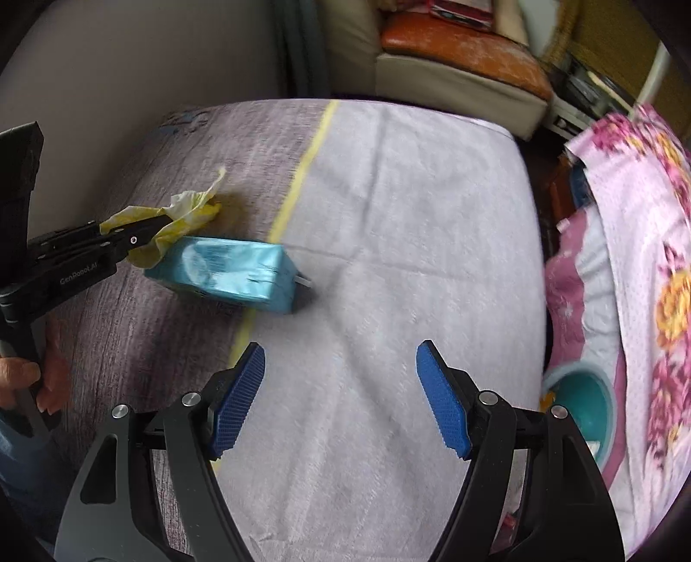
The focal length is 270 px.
How far from the camera would you say the point at (557, 192) is? (in cm) 57.4
How much is the distance from the point at (408, 317) to the point at (458, 337)? (in cm) 4.4
Range to the point at (433, 154)? (in cm) 25.4
Tell me the distance between the point at (413, 240) and the point at (340, 296). (in cm) 7.9
Which one is closer to the lens, the point at (458, 337) or the point at (413, 240), in this image? point at (458, 337)
distance camera the point at (233, 468)
(in cm) 16.1
The point at (557, 192) and the point at (433, 154): distance? (in cm) 65.4
